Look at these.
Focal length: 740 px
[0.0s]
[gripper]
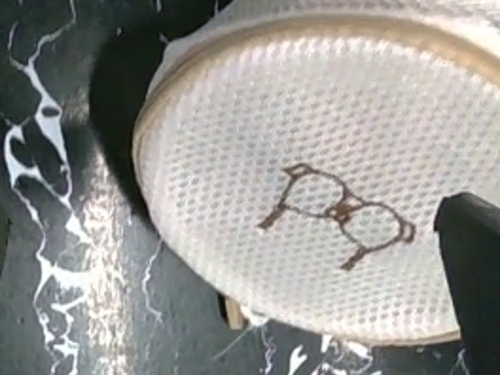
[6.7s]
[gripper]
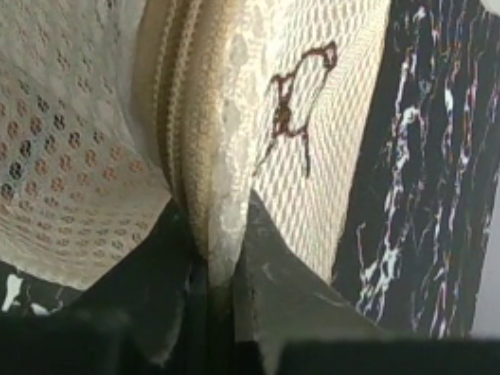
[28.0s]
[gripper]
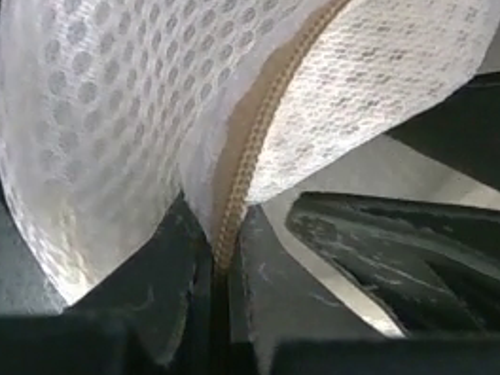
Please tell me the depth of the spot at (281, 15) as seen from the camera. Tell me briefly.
0.13 meters, roughly.

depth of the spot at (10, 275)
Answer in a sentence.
I'd estimate 0.16 meters.

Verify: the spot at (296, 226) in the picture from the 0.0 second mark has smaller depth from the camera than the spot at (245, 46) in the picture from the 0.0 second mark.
no

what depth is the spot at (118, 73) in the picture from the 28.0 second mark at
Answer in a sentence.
That's 0.13 meters.

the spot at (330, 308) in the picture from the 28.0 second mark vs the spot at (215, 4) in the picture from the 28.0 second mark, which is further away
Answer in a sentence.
That would be the spot at (215, 4) in the picture from the 28.0 second mark.

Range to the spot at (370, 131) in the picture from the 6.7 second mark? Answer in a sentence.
Its depth is about 0.52 meters.

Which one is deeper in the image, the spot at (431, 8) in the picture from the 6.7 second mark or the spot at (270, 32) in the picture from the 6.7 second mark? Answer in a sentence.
The spot at (431, 8) in the picture from the 6.7 second mark is further away.

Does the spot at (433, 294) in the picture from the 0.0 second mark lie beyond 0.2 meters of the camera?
yes

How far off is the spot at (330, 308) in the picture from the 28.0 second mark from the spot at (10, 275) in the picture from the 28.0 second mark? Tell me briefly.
About 0.09 meters.

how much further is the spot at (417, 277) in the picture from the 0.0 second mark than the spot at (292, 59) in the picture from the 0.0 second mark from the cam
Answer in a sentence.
The spot at (417, 277) in the picture from the 0.0 second mark is 0.06 meters farther back.

